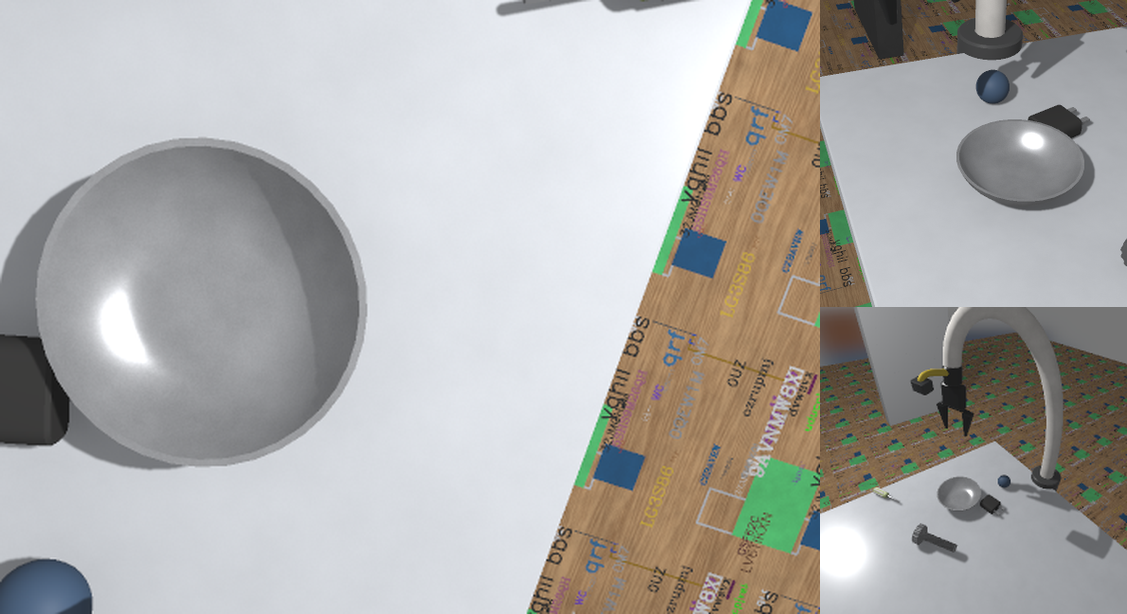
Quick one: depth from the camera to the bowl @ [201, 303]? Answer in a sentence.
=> Measured from the camera, the bowl @ [201, 303] is 316 millimetres away.
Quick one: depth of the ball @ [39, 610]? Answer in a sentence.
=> The photo places the ball @ [39, 610] at a depth of 288 millimetres.
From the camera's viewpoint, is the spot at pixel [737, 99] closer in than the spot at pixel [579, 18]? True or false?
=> false
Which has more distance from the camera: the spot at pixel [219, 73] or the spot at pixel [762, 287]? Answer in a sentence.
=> Of the spot at pixel [762, 287] and the spot at pixel [219, 73], the more distant from the viewpoint is the spot at pixel [762, 287].
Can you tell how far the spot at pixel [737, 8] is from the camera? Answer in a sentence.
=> The spot at pixel [737, 8] sits 323 millimetres from the camera.
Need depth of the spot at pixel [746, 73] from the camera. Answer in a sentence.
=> The estimated depth of the spot at pixel [746, 73] from the camera is 1248 millimetres.
